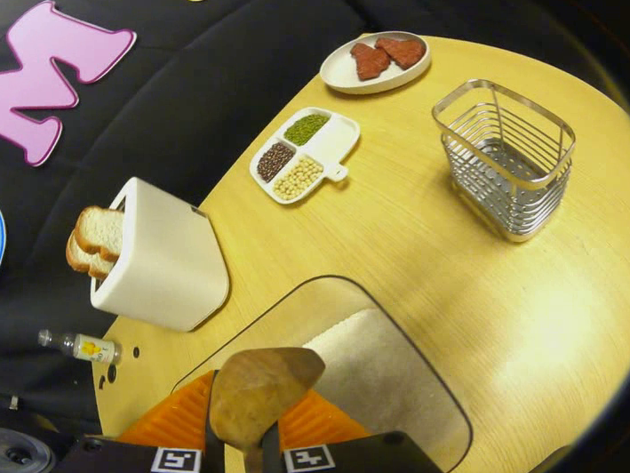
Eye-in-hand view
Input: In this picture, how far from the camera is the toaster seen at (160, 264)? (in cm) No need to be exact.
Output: approximately 27 centimetres
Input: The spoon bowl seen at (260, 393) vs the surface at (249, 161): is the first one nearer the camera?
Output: yep
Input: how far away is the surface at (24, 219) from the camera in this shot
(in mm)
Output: approximately 331 millimetres
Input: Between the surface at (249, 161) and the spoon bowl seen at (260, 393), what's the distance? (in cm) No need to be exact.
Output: approximately 47 centimetres
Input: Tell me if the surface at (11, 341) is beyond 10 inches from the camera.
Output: yep
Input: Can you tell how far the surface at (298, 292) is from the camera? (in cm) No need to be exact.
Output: approximately 31 centimetres
